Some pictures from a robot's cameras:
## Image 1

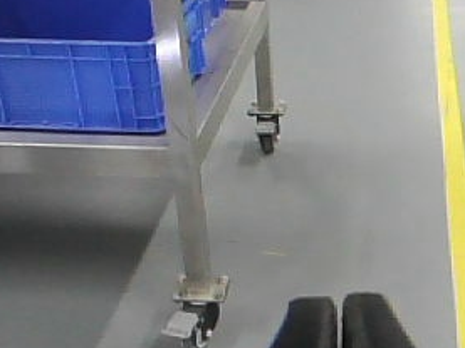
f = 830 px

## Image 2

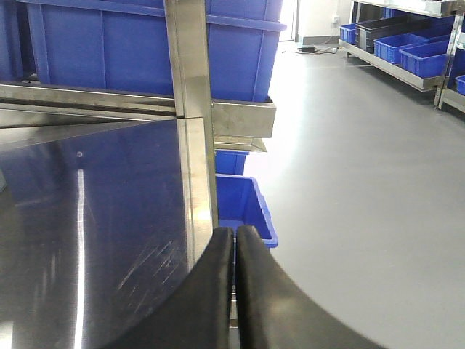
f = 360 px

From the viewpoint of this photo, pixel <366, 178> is 1.95 m away.
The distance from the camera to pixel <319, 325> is 0.06 m.
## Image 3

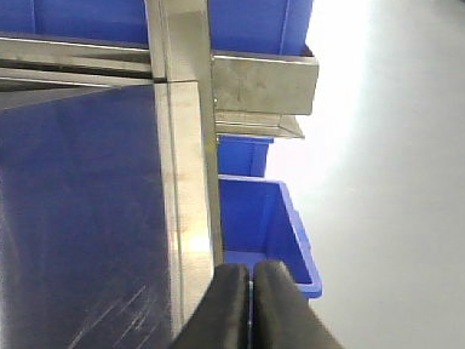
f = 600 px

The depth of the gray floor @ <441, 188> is 1.90 m.
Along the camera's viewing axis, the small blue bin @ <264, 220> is 1.28 m out.
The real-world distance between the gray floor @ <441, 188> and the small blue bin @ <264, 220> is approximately 0.86 m.
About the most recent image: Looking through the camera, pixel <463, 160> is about 2.06 m away.
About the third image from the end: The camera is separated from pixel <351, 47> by 2.71 m.
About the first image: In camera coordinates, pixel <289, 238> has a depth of 1.77 m.
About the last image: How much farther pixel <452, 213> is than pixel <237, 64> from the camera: 1.08 m.
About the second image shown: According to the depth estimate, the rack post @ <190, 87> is 0.62 m from the camera.
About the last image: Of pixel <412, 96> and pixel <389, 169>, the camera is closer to pixel <389, 169>.
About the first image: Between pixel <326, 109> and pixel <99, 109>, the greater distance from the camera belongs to pixel <326, 109>.
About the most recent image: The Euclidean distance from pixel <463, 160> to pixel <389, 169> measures 0.27 m.
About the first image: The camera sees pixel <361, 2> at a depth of 3.11 m.
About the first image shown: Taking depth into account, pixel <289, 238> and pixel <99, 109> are 0.55 m apart.
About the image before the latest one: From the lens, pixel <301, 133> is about 2.50 m away.
